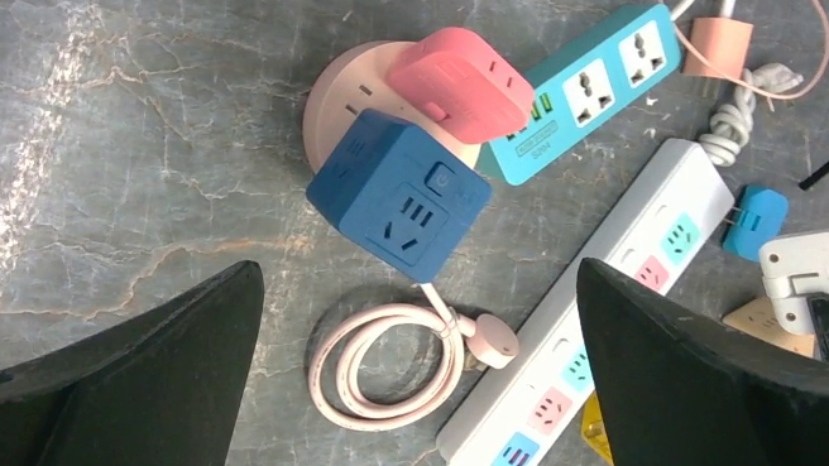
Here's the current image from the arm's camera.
Tell me whether the plug @ column 815, row 267 is left or right of the end effector.
Answer:
right
How far is the plug @ column 815, row 267 in front of your fingers, counting only the direction they point?
Answer:
10.6 cm
